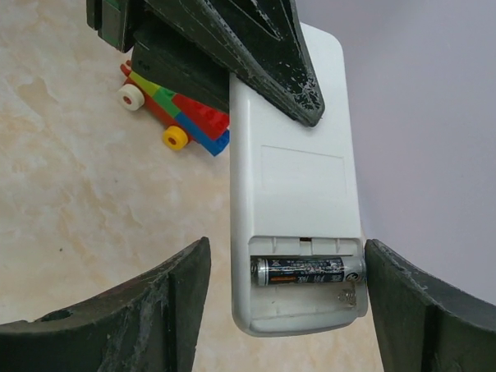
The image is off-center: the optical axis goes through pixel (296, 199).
Query: Tell me the x, y, z offset in m from the gripper's fingertips to the battery, along camera axes x right, y down, z forward.
Result: (0.007, 0.005, -0.020)
Query: Tell me where the colourful toy-brick train is, measured from the fingertips: x, y, z in m, camera axes x right, y down, z forward.
Result: (-0.111, -0.107, 0.254)
